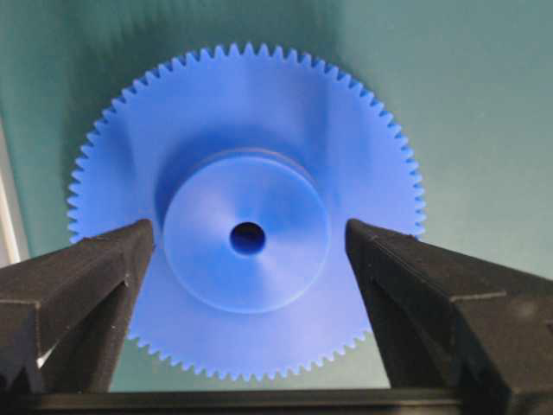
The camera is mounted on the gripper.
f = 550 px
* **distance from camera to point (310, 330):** 21cm
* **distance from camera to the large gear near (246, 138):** 19cm
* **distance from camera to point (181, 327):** 20cm
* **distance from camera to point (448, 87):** 19cm
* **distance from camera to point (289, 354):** 21cm
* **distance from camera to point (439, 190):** 21cm
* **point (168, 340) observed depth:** 21cm
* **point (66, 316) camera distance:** 11cm
